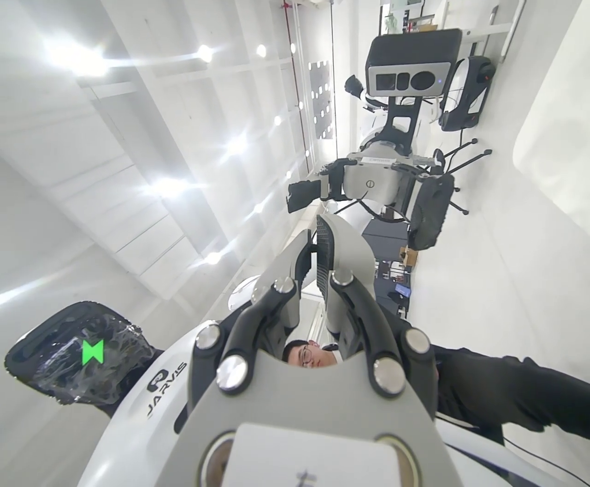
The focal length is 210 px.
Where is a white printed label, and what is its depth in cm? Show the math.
Position in the image: (267, 455)
Edge pixels: (230, 455), (396, 455)
Apparent size = 396 - 230 = 166 px
Physical size: about 3.7 cm
Distance from the camera = focal length * physical size / apparent size = 210 * 3.7 / 166 = 4.7 cm
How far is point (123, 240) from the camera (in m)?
2.845
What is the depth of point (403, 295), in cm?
468.4
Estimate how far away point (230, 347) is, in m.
0.065
